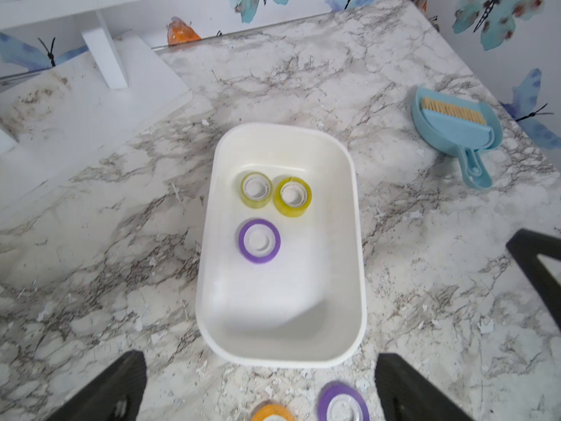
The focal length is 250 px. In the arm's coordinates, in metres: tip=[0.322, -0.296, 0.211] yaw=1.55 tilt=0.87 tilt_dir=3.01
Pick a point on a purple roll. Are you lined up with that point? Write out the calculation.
Purple roll: at (259, 241)
Spot straight below the gripper: (237, 344)
Offset right in the image ≈ 0.025 m
Offset up in the image ≈ 0.109 m
Image right, in the arm's axes = (cos(yaw), sin(yaw)) = (cos(1.55), sin(1.55)) = (0.021, 1.000)
Image up, in the arm's axes = (-sin(yaw), cos(yaw)) = (-1.000, 0.021)
Move = offset right · image right + offset up · image up = 0.025 · (0.021, 1.000) + 0.109 · (-1.000, 0.021) = (-0.108, 0.027) m
Target = tip + move = (0.322, -0.296) + (-0.108, 0.027) = (0.214, -0.269) m
Distance to move = √((-0.108)² + 0.027²) = 0.111 m
Lined up (within 0.02 m)? 0.111 ≥ 0.02, so no
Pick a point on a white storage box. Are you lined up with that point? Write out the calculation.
White storage box: at (360, 266)
Spot straight below the gripper: (237, 344)
Offset right in the image ≈ 0.115 m
Offset up in the image ≈ 0.066 m
Image right, in the arm's axes = (cos(yaw), sin(yaw)) = (cos(1.55), sin(1.55)) = (0.021, 1.000)
Image up, in the arm's axes = (-sin(yaw), cos(yaw)) = (-1.000, 0.021)
Move = offset right · image right + offset up · image up = 0.115 · (0.021, 1.000) + 0.066 · (-1.000, 0.021) = (-0.064, 0.116) m
Target = tip + move = (0.322, -0.296) + (-0.064, 0.116) = (0.258, -0.180) m
Distance to move = √((-0.064)² + 0.116²) = 0.132 m
Lined up (within 0.02 m)? 0.132 ≥ 0.02, so no
